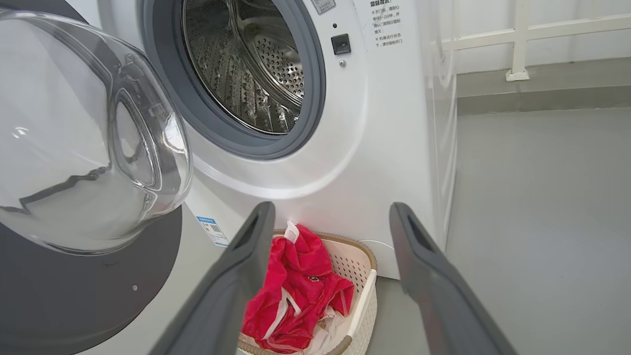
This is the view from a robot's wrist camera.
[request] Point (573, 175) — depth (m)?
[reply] 0.680
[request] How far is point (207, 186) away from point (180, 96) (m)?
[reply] 0.205
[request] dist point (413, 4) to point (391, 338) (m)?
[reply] 0.507
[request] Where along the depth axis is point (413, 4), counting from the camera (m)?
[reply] 0.281
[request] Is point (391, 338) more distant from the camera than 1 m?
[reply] Nope.
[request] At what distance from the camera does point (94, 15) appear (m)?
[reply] 0.469
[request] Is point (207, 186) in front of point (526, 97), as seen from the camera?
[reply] Yep.
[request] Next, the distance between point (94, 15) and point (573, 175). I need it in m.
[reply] 1.053
